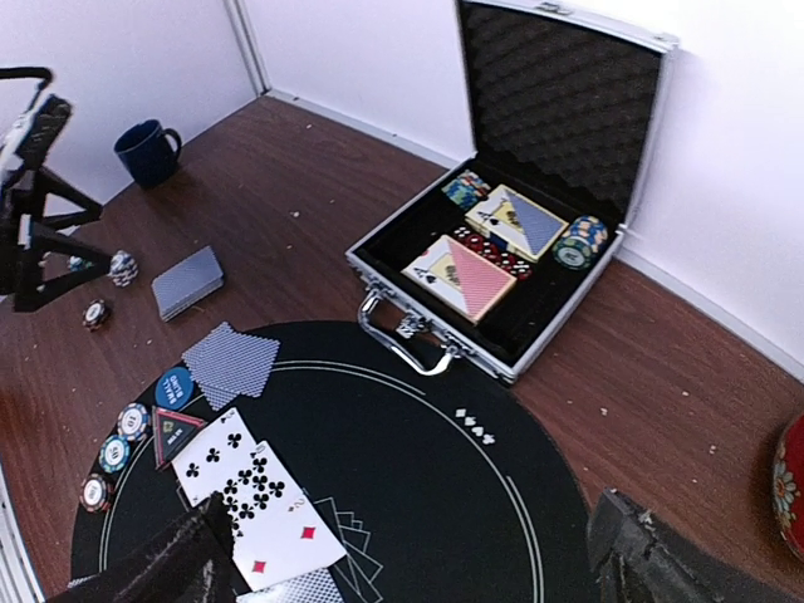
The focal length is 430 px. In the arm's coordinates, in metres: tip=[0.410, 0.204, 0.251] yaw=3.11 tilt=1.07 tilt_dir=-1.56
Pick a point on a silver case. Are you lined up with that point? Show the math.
Silver case: pixel (420, 320)
Where the gripper would land, going straight down: (438, 561)
Offset right in the picture ≈ -0.007 m
Offset up in the picture ≈ 0.200 m
Picture right, in the arm's axes = (cos(yaw), sin(yaw)) = (cos(3.11), sin(3.11)) = (-1.000, 0.032)
Picture up, in the arm's axes = (-sin(yaw), cos(yaw)) = (-0.032, -1.000)
Move = offset right × picture right + offset up × picture up = -0.007 × (-1.000, 0.032) + 0.200 × (-0.032, -1.000) = (0.001, -0.200) m
Goal = tip + move = (0.410, 0.204) + (0.001, -0.200) = (0.411, 0.004) m
Length of the move = √(0.001² + (-0.200)²) = 0.200 m
Lined up (within 0.02 m)? 0.200 ≥ 0.02, so no
